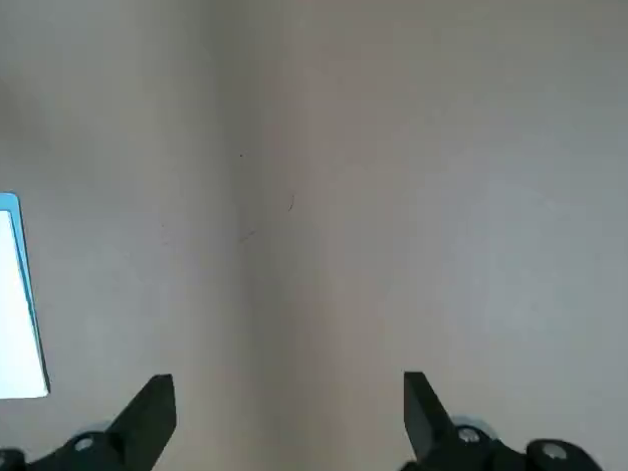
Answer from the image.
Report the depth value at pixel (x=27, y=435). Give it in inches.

Pixel (x=27, y=435) sits about 24.4in away.

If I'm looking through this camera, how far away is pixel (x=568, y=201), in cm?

54.5cm from the camera.

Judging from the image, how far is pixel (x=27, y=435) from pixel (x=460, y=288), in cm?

Somewhere around 72.2cm.

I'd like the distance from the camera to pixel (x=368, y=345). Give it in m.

About 0.585m.

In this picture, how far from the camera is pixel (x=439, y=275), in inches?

I'd estimate 22.3in.

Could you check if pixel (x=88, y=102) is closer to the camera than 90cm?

Yes

